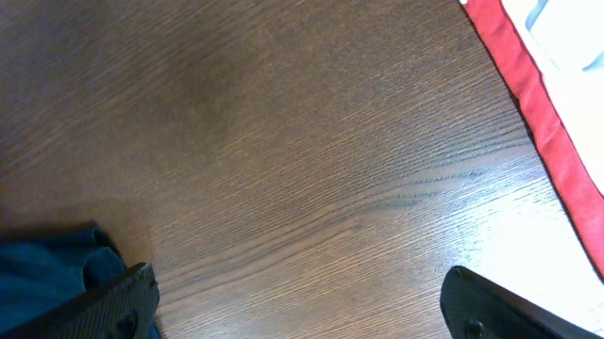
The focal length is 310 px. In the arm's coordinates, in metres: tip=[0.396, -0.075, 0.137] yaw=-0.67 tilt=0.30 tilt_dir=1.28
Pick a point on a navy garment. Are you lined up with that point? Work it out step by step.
Navy garment: at (53, 268)
Where the gripper would land: (321, 185)
Error right in the image ≈ -0.225 m
Error up in the image ≈ -0.075 m
Image right, in the arm's axes = (cos(yaw), sin(yaw)) = (cos(-0.67), sin(-0.67)) = (0.784, -0.621)
Image up, in the arm's axes = (-sin(yaw), cos(yaw)) = (0.621, 0.784)
Move = error right * image right + error up * image up = -0.225 * (0.784, -0.621) + (-0.075) * (0.621, 0.784) = (-0.223, 0.081) m
Goal = tip + move = (0.396, -0.075) + (-0.223, 0.081) = (0.173, 0.006) m
Length of the move = sqrt((-0.223)^2 + 0.081^2) = 0.237 m
Lined up (within 0.02 m)? 0.237 >= 0.02, so no
